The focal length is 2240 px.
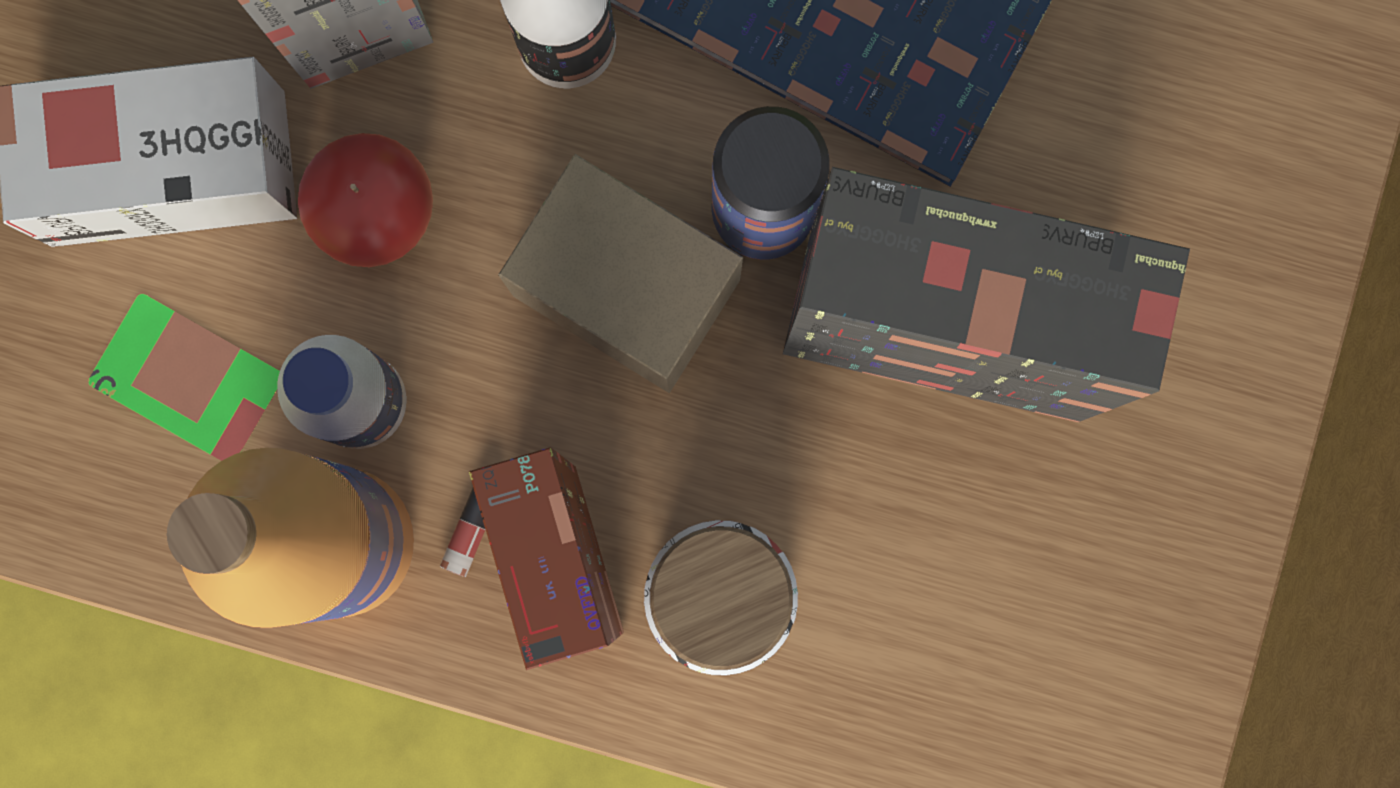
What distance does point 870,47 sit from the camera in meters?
1.13

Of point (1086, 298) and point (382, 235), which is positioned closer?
point (1086, 298)

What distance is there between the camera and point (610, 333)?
3.442 feet

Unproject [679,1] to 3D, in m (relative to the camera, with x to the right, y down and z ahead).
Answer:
(-0.010, -0.199, 1.132)

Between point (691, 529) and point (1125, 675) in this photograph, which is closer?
point (691, 529)

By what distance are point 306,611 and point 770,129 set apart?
29.7 centimetres

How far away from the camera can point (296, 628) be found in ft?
3.70

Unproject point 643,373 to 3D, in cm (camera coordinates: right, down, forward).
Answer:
(-2.8, -1.0, 110.7)

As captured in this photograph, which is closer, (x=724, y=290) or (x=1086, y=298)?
(x=1086, y=298)

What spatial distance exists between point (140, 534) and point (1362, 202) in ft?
2.11

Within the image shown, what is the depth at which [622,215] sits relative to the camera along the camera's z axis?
41.48 inches

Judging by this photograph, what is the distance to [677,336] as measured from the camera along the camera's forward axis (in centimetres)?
104.9

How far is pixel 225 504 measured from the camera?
2.725 feet

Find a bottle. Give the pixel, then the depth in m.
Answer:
(341, 392), 1.010 m

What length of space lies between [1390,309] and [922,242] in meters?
0.73

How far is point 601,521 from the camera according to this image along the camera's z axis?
1.13 meters

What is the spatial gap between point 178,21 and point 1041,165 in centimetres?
45.0

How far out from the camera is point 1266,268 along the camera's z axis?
114.0 centimetres
